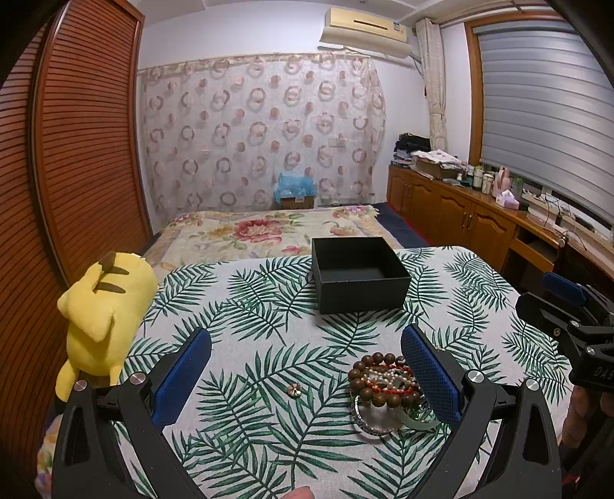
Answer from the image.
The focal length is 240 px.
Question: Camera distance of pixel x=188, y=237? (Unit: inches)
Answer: 43.7

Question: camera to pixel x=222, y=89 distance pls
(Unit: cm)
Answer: 155.9

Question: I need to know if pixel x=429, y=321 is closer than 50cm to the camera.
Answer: yes

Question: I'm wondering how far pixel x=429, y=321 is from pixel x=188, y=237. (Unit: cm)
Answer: 114.7

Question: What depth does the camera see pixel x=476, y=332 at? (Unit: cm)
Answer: 27.2

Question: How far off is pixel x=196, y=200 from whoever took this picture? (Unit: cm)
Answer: 200.7

